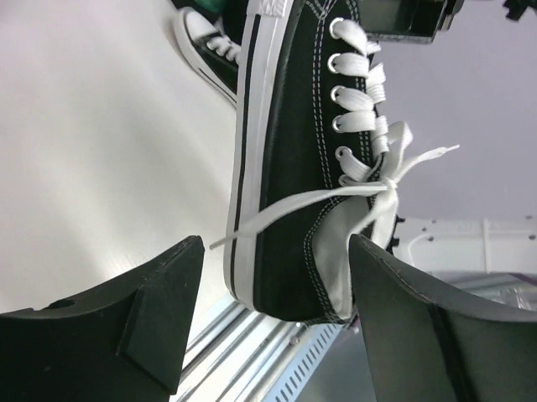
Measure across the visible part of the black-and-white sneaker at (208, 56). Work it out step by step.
Physical size ≈ 7.1 cm
Edge pixels: (196, 70), (226, 36)
Apparent size = √((226 - 196)² + (70 - 36)²) = 45 px
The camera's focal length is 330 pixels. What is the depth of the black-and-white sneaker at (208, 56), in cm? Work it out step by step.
Depth = focal length × physical size / apparent size = 330 × 7.1 / 45 = 52.1 cm
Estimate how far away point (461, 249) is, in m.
0.39
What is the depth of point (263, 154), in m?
0.17
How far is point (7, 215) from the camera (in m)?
0.30
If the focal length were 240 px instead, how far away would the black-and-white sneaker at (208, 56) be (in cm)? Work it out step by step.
Depth = focal length × physical size / apparent size = 240 × 7.1 / 45 = 37.9 cm
